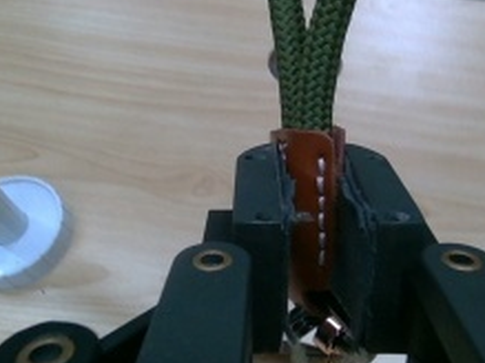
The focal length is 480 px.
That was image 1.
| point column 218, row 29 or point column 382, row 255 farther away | point column 218, row 29 |
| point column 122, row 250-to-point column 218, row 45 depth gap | 7.1 cm |
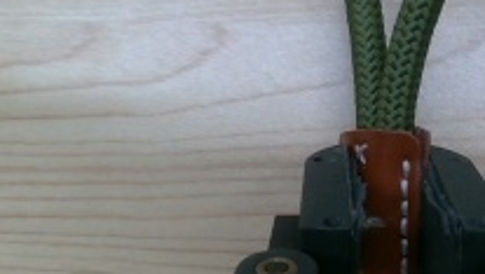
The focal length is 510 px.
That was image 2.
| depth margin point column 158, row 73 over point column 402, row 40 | 5.1 cm |
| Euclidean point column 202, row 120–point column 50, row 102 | 4.0 cm |
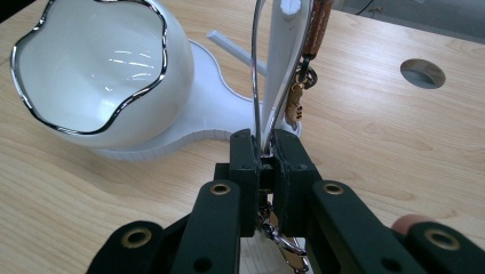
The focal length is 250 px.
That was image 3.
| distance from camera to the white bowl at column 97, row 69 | 24.2 cm |
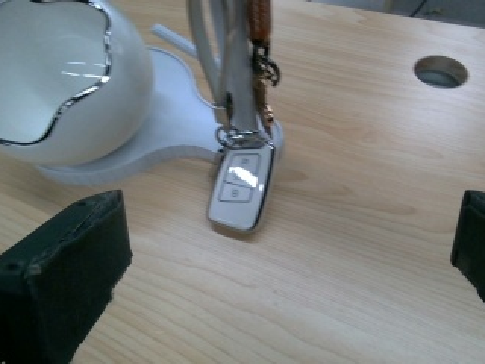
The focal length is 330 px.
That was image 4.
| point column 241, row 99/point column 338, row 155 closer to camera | point column 241, row 99 |
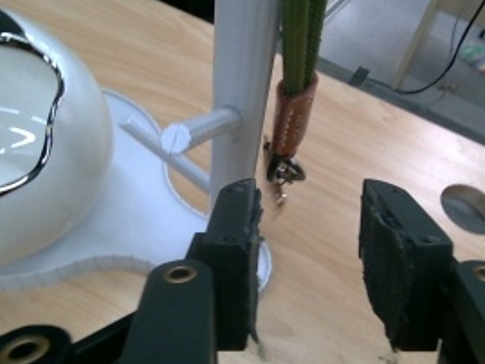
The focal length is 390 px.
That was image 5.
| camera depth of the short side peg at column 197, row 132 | 9.5 cm |
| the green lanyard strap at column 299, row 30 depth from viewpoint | 11.1 cm |
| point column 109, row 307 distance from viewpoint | 23.1 cm |
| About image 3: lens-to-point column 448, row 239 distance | 5.6 cm |
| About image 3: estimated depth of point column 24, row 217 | 21.2 cm |
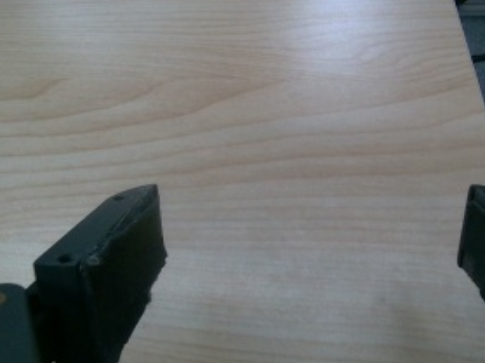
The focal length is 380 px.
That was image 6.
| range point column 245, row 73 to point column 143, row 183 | 7.2 cm |
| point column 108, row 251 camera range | 7.2 cm |
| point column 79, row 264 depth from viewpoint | 6.6 cm |
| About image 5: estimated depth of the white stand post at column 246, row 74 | 12.6 cm |
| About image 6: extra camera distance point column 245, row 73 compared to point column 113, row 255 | 10.8 cm |
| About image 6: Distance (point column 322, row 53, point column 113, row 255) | 14.9 cm |
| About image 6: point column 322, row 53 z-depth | 18.4 cm |
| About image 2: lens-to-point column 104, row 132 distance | 13.9 cm |
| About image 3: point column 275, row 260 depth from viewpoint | 19.0 cm |
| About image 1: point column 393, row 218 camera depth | 7.8 cm |
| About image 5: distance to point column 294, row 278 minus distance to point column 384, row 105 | -12.1 cm |
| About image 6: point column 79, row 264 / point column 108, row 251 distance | 0.7 cm |
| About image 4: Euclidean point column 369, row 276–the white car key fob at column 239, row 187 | 10.5 cm |
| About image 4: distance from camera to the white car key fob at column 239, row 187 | 22.9 cm |
